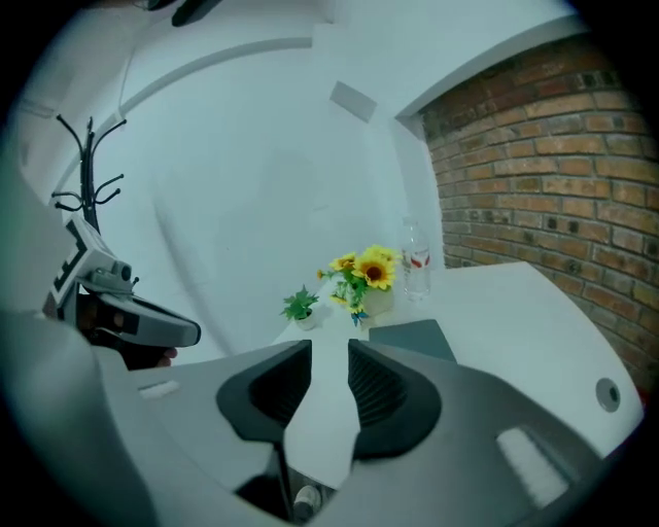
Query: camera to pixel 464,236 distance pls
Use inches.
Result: Around 22.9 in.
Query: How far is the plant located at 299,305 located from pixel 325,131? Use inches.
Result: Roughly 31.1 in in a straight line.
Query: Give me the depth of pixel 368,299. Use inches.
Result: Pixel 368,299 sits about 14.2 in away.
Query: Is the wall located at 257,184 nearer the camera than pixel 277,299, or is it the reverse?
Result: Closer: the wall located at 257,184
